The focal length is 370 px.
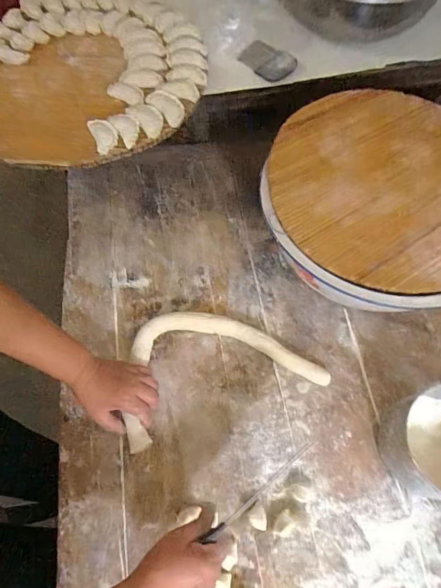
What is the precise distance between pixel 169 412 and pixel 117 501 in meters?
0.139

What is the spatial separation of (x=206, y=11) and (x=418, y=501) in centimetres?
84.4

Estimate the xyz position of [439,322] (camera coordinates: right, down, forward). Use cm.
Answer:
(36.1, 5.0, 61.5)

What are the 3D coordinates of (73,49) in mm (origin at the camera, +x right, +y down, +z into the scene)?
(-267, -437, 709)

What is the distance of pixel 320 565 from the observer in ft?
1.509

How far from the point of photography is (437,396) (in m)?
0.535

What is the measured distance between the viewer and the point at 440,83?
74.2cm

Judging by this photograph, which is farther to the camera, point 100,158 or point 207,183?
point 207,183

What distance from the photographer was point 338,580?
0.452m

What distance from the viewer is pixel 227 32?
2.261ft

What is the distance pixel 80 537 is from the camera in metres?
0.474

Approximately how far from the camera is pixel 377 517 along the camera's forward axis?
485mm

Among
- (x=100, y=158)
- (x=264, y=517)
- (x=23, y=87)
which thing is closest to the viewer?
(x=264, y=517)

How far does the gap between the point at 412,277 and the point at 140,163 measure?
54.4 centimetres

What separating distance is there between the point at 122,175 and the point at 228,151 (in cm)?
21.8

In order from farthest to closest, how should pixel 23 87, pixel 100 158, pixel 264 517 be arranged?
pixel 23 87 > pixel 100 158 > pixel 264 517

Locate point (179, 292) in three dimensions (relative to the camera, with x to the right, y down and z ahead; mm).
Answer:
(-72, 0, 646)

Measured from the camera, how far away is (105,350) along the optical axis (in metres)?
0.593

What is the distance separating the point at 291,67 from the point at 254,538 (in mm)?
768

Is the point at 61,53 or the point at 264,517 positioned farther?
the point at 61,53

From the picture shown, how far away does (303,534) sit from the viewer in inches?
18.79

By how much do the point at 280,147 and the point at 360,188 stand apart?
0.445ft

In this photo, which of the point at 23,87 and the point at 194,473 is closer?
the point at 194,473
